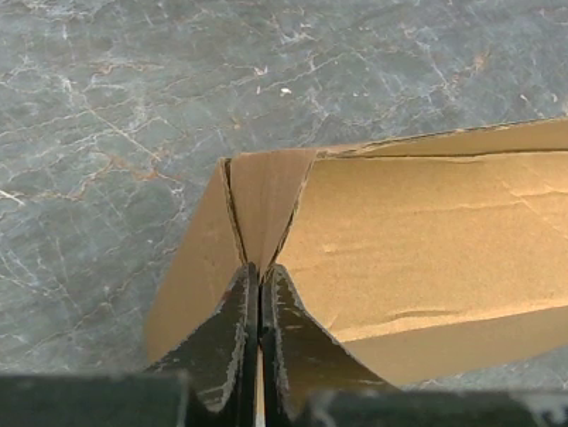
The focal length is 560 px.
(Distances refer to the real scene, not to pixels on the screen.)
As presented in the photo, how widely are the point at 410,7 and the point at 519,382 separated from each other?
351 mm

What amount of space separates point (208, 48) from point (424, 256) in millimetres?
291

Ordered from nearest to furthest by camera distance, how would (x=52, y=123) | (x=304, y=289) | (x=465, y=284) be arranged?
(x=304, y=289) → (x=465, y=284) → (x=52, y=123)

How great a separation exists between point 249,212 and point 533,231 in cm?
10.9

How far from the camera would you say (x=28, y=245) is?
306mm

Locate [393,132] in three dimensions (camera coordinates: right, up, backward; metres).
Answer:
(0.090, 0.067, -0.459)

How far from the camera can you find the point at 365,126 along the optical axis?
1.469ft

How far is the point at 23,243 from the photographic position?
0.30 meters

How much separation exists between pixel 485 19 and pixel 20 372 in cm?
54.0

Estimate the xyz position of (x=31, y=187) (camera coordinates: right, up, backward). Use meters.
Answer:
(-0.148, 0.015, -0.319)

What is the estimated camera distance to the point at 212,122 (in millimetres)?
389

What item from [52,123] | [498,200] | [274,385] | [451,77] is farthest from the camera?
[451,77]

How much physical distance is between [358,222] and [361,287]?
0.85 inches

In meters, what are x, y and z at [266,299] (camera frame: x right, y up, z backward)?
(-0.004, -0.018, -0.120)

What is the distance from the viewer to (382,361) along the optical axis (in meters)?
0.19

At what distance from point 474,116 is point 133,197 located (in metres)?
0.33

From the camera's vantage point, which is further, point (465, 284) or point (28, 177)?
point (28, 177)

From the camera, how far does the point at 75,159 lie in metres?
0.34

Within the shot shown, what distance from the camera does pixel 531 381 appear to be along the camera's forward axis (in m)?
0.41

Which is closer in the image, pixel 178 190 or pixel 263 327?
pixel 263 327

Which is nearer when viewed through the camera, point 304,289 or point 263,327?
point 263,327

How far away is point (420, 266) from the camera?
177 mm

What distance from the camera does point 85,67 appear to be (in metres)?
0.36
